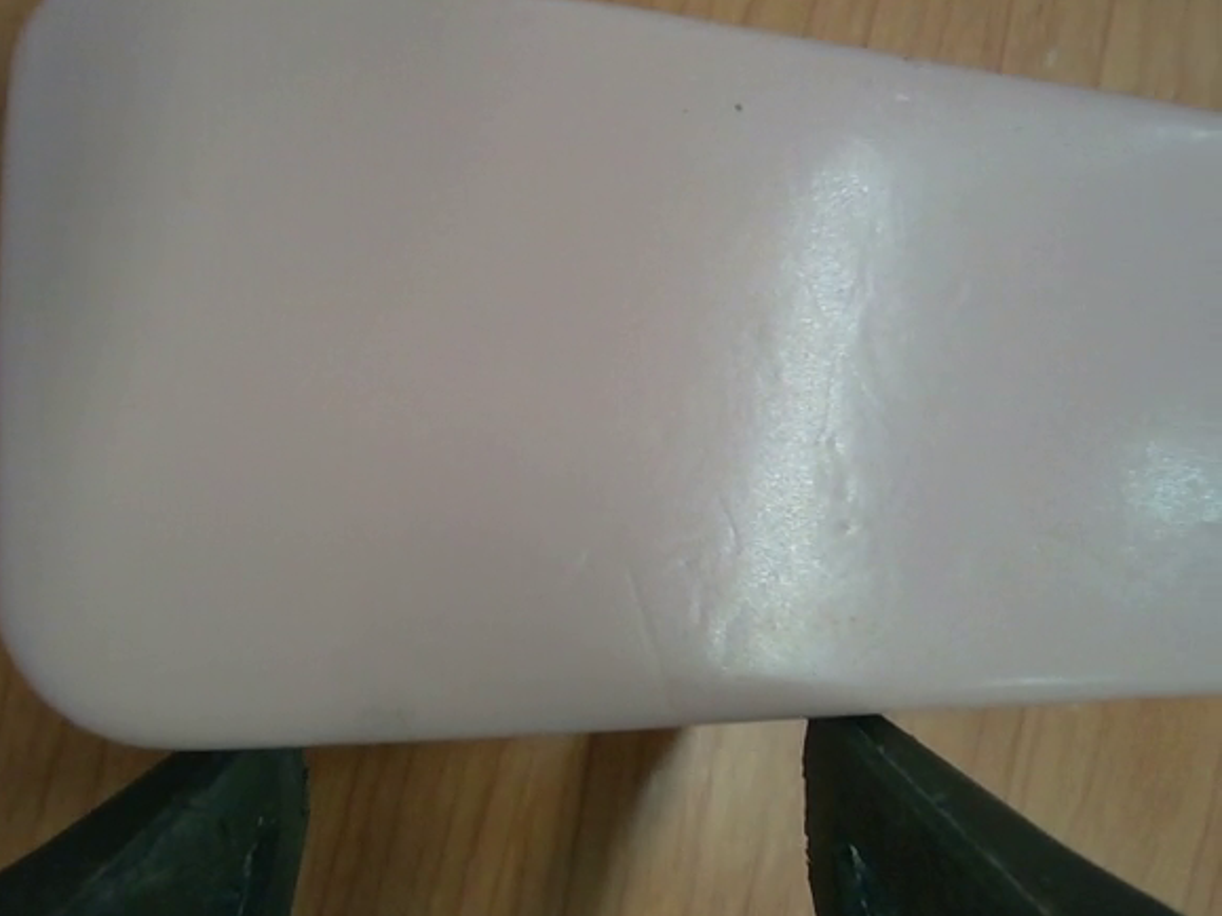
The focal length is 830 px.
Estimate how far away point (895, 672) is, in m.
0.080
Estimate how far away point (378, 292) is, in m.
0.070
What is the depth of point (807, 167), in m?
0.080
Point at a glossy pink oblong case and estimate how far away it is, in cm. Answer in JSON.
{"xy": [507, 361], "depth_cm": 7.2}
